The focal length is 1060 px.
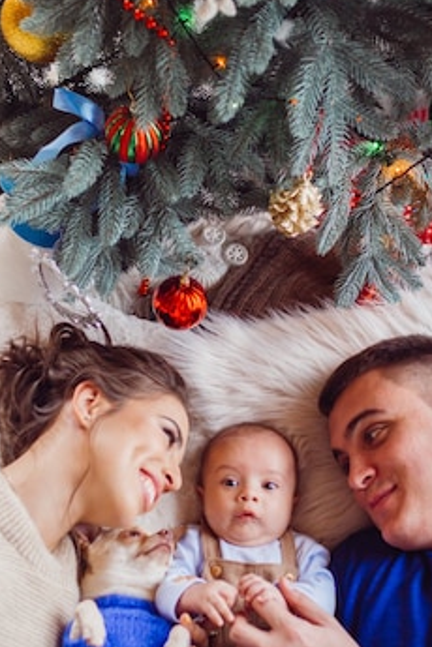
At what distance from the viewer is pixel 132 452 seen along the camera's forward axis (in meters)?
1.38

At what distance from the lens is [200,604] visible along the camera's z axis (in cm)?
135

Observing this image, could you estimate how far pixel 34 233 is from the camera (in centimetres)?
163

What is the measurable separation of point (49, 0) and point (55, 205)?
0.93ft

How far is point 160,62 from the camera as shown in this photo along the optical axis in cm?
137

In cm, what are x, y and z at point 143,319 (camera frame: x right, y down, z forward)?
(-12, -1, 179)

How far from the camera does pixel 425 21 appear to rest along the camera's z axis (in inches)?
56.8

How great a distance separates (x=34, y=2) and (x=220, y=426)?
0.66m

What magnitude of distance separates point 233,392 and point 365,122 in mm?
452

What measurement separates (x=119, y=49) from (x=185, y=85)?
15cm

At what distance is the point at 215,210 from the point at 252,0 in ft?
1.56

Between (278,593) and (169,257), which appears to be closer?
(278,593)

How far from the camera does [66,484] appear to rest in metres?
1.36

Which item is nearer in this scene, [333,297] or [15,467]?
[15,467]

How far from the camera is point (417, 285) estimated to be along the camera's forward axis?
1.65 meters

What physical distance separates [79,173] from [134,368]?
0.28m

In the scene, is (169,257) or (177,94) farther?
(169,257)

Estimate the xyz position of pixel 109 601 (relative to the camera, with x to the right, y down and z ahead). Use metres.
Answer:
(-0.14, 0.36, 1.36)

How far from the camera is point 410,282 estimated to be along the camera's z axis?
1.65 m

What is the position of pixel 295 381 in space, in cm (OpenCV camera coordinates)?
(12, 9, 165)

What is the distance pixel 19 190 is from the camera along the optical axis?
148cm
